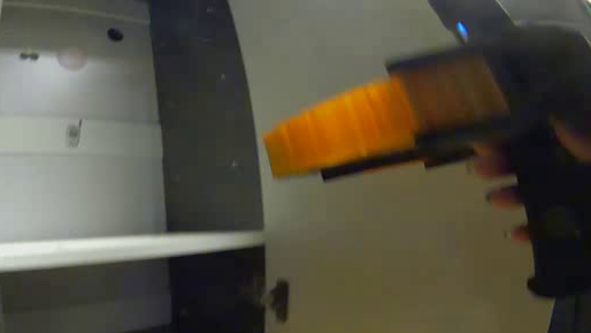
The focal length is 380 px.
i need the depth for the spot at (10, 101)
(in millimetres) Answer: about 490 mm
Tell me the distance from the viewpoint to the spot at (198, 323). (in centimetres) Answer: about 57.4 cm
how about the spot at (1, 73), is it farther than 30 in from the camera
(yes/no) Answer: no
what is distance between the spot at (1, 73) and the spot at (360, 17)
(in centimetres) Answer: about 58.8 cm
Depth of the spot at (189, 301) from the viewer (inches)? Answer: about 23.5 in
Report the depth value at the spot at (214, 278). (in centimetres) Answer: about 56.1 cm
